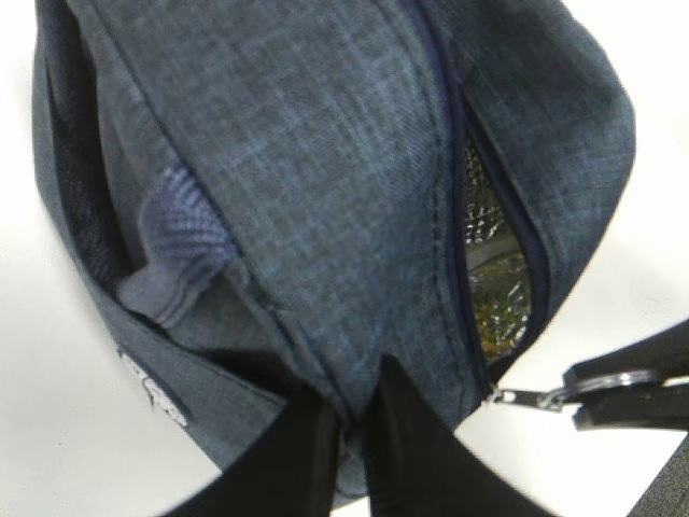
> Using depth, how far is the point at x=665, y=319 from the point at x=641, y=283? (in cm) Just the number.
2.6
> Give me the range from the camera to the point at x=6, y=273. (in cm) Just the number.
26.4
> Please tell me the depth of the point at x=665, y=319 as seen from the camera. (in cm) Just the number.
33.5
> Pick the nearer of the point at x=327, y=113 and the point at x=676, y=476.
point at x=327, y=113
> What's the camera depth reading for the point at x=58, y=430? (in cm) Just the number.
23.7
> What is the depth value of the point at x=641, y=283? (in cm) Just the number.
34.4
> what depth is the point at x=415, y=87 at
(in cm) Just the number.
10.9
